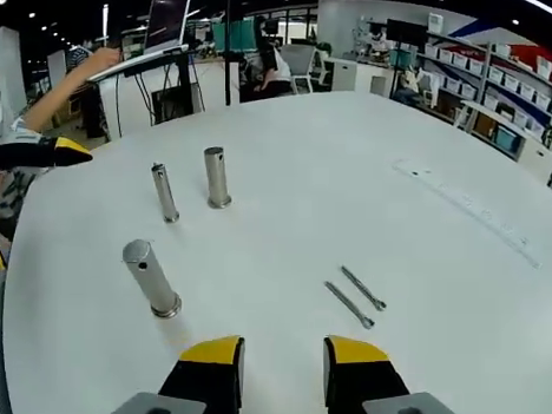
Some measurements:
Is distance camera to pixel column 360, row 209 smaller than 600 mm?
Yes.
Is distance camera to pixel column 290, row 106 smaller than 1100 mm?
Yes.
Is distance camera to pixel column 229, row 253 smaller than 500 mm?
Yes.
